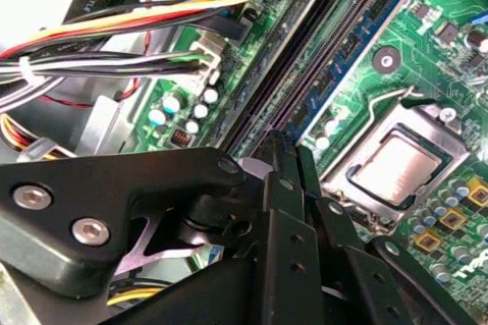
Which way should I slide the crop box to centre the processor socket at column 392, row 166, right or left? right
A puck slides from the processor socket horizontally toward the right border of the image. Will it go over the image's central vertical line? no
Looking at this photo's reflection in a mirror, which side of the picture is the green motherboard at column 399, row 47 on, left or right? left
